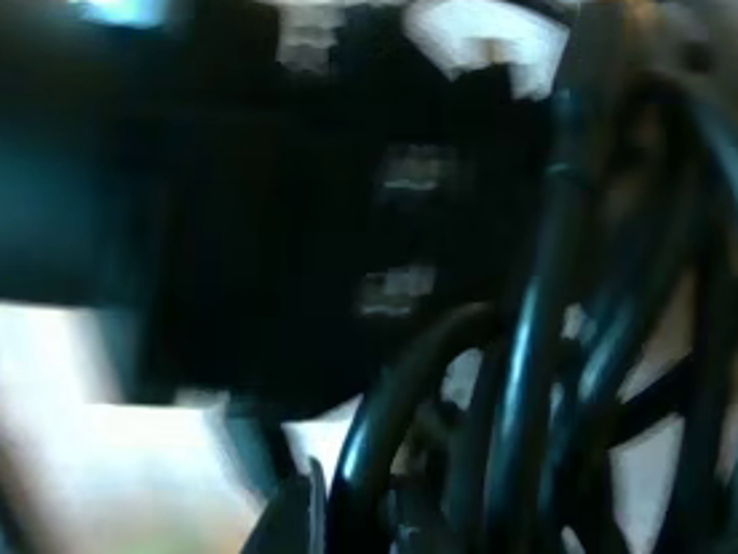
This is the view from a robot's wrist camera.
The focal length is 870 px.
How far back from the lens is the point at <306, 274> (cm)?
=> 13.4 centimeters
Between the point at <691, 212> and the point at <113, 124>, what's closest to the camera?
=> the point at <113, 124>
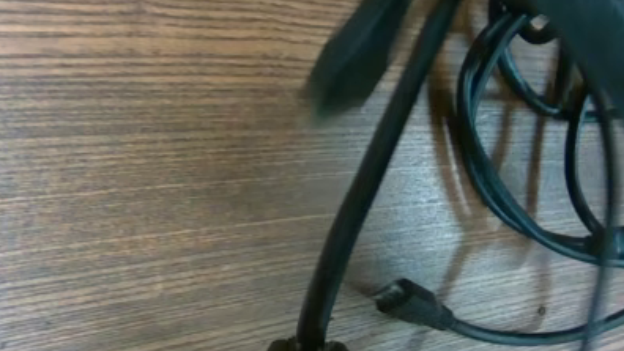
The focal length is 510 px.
How far back from the lens is the point at <383, 273> (cm)?
=> 19.6 centimeters
Between the point at <32, 129> and the point at <495, 307>, what's closest to the camera?
=> the point at <32, 129>
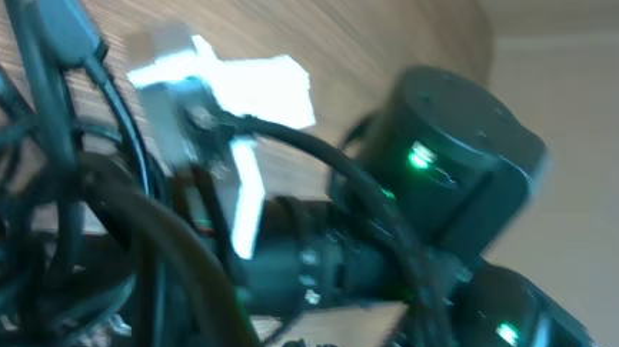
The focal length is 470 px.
How far back from the lens is the point at <446, 94> (cm)?
=> 18.0 centimeters
Between the point at <316, 67> and the point at <472, 293>, what's closest to the camera?
=> the point at <472, 293>
